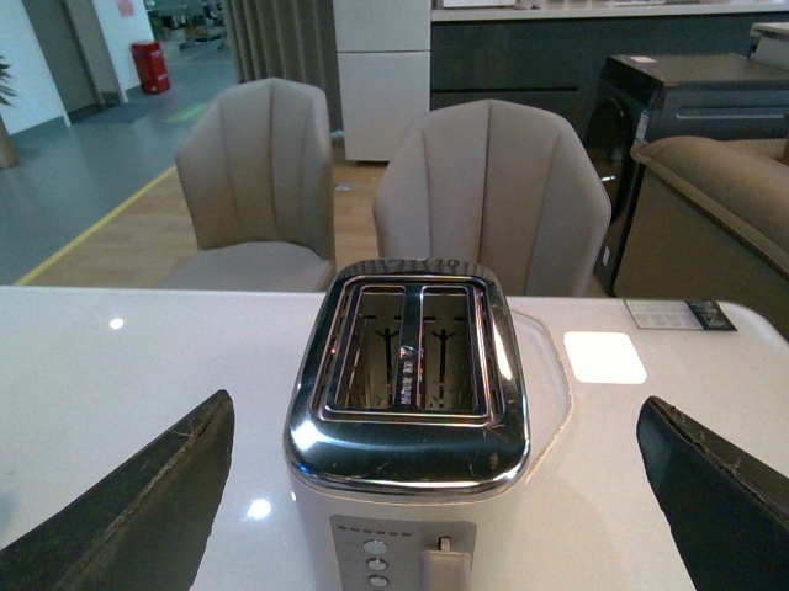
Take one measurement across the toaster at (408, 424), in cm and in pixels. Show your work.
Actual span ~ 14.9 cm
Edges: (286, 424), (528, 424)
Span in pixels = 528 - 286 = 242 px
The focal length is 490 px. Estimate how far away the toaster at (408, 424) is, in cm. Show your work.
Distance from the camera = focal length * actual span / span in pixels = 490 * 14.9 / 242 = 30.2 cm
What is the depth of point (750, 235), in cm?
119.3
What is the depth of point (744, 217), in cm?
122.7
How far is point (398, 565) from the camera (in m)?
0.30
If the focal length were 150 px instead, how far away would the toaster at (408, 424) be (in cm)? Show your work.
Distance from the camera = focal length * actual span / span in pixels = 150 * 14.9 / 242 = 9.2 cm
